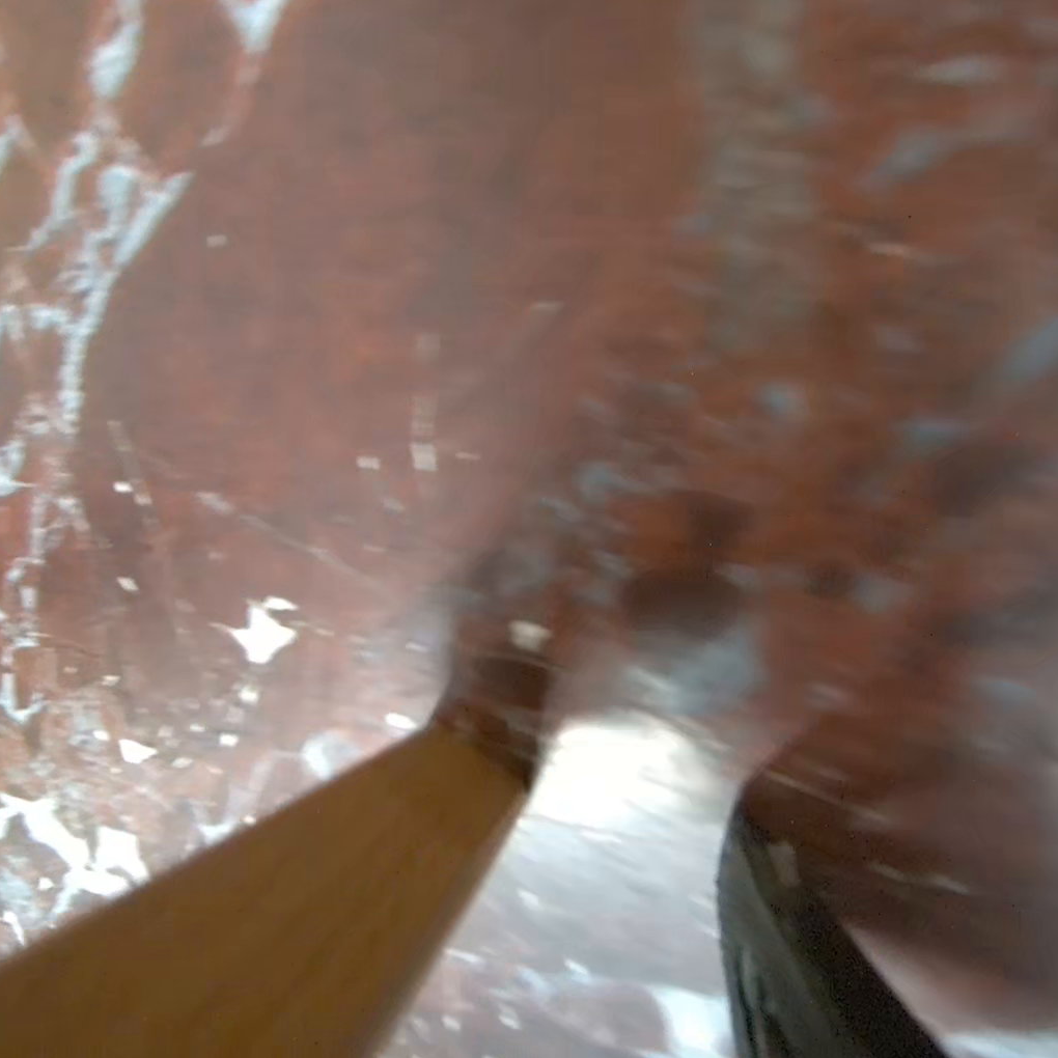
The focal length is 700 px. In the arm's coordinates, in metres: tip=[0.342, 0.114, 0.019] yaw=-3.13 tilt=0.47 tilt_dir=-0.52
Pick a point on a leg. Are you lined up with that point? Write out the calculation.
Leg: at (243, 907)
Going straight down, the gripper lands at: (519, 843)
Offset right in the picture ≈ -0.014 m
Offset up in the picture ≈ 0.015 m, ignoring height (the point only appears below the landing spot because of the viewpoint)
Picture right, in the arm's axes = (cos(yaw), sin(yaw)) = (cos(-3.13), sin(-3.13)) = (-1.000, -0.012)
Picture up, in the arm's axes = (-sin(yaw), cos(yaw)) = (0.012, -1.000)
Move = offset right · picture right + offset up · picture up = -0.014 · (-1.000, -0.012) + 0.015 · (0.012, -1.000) = (0.014, -0.015) m
Goal = tip + move = (0.342, 0.114) + (0.014, -0.015) = (0.356, 0.099) m
Length of the move = √(0.014² + (-0.015)²) = 0.021 m
Lined up (within 0.02 m)? 0.021 ≥ 0.02, so no
